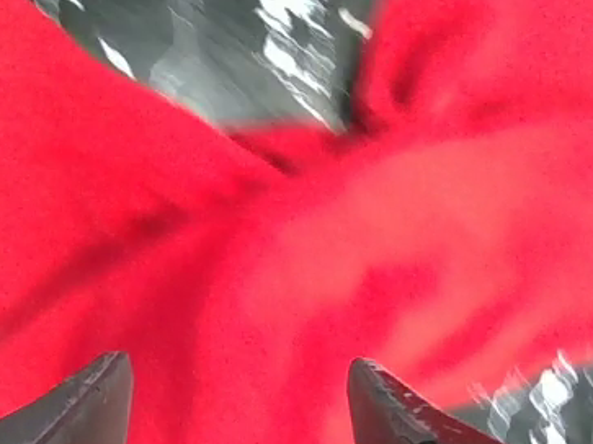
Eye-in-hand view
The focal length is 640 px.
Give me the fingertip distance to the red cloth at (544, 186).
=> about 23.5 cm
